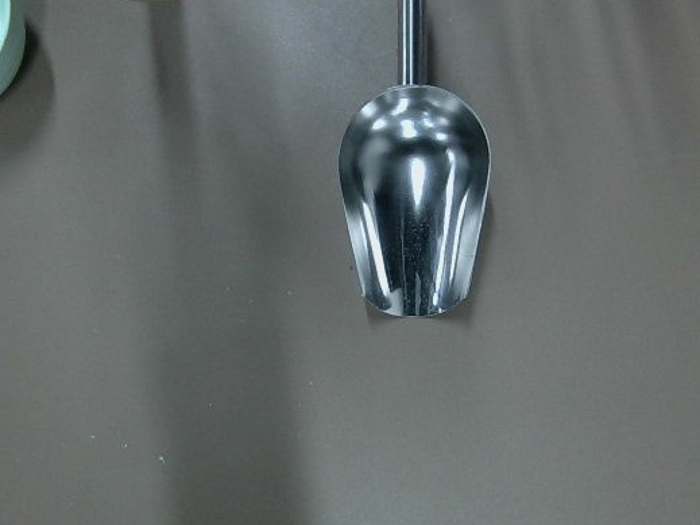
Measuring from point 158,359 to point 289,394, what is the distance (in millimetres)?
95

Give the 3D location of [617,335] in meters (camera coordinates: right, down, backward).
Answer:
(0.176, 0.048, -0.412)

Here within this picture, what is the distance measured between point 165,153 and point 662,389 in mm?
376

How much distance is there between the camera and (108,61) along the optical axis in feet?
1.517

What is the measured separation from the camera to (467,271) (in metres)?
0.403

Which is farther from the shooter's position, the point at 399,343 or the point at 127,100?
the point at 127,100

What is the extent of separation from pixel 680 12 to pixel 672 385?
10.12 inches

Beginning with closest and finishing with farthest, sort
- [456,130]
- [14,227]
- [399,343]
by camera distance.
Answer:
[456,130] → [399,343] → [14,227]

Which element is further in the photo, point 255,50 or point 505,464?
point 255,50

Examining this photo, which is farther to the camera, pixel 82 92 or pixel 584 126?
pixel 82 92

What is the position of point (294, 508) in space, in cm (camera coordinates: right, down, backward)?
(-3.7, 16.3, -41.1)

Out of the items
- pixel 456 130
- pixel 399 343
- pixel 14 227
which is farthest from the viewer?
pixel 14 227

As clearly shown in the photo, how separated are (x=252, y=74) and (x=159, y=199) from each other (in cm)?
11.2

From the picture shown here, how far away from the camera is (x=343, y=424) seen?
417 mm

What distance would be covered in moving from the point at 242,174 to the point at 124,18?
15.2 cm

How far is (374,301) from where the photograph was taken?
41.1 cm

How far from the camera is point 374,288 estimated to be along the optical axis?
0.409 metres

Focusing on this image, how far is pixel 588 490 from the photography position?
0.401 m

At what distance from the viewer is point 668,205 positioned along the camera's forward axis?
421 mm

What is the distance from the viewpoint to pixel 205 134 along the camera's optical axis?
45.0 centimetres

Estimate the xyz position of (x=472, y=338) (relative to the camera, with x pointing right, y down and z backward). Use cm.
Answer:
(8.2, 5.1, -41.8)

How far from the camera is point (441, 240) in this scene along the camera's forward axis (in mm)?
402

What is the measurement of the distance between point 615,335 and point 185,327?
291 millimetres
